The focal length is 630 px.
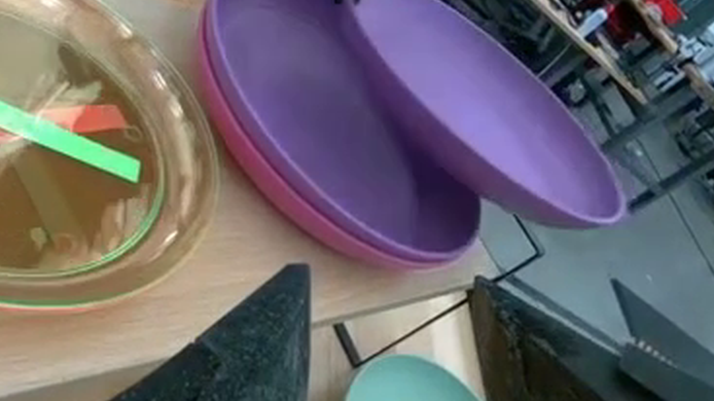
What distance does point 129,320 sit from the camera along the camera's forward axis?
0.21 m

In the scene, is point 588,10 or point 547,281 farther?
point 588,10

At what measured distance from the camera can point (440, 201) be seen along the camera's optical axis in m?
0.37

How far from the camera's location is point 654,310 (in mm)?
3490

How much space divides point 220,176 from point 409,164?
0.477 feet

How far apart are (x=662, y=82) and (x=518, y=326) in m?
3.98

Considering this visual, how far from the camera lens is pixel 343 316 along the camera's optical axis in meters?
0.28

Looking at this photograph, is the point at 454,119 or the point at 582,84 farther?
the point at 582,84

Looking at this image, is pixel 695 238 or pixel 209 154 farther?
pixel 695 238

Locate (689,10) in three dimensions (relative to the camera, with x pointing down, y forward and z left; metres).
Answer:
(-1.249, 4.207, -2.181)

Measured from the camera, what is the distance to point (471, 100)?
0.41m

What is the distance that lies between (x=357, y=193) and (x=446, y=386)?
0.24m

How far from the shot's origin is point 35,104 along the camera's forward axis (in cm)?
22.8

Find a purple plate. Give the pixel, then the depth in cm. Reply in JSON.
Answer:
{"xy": [320, 145], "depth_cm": 33.9}

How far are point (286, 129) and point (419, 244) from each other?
0.298 feet

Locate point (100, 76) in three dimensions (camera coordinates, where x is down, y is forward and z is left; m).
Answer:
(-0.052, 0.258, 0.108)

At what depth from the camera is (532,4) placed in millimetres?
3079

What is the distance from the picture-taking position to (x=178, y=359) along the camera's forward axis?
7.1 cm
